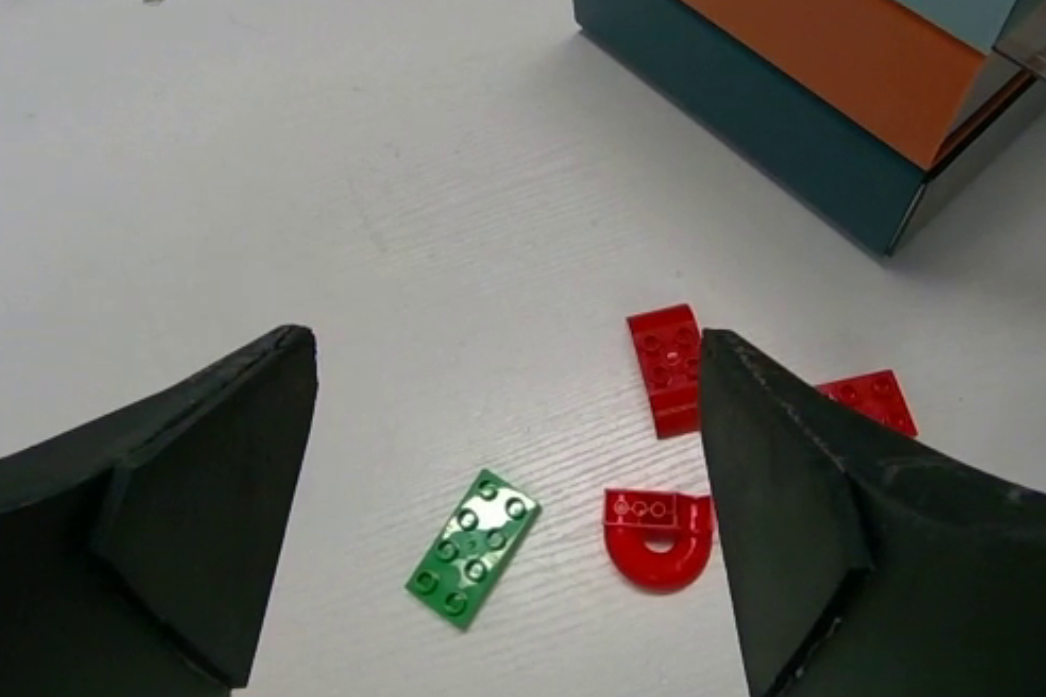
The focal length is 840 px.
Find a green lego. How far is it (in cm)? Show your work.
Position in the image: (470, 553)
Edge pixels: (434, 609), (512, 487)
Apparent size = sqrt((512 - 434)**2 + (609 - 487)**2) = 145 px
True size ~ 6.2 cm
Depth = focal length * true size / apparent size = 840 * 6.2 / 145 = 35.9 cm
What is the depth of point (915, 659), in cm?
6.6
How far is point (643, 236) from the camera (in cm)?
44.7
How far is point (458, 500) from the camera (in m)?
0.40
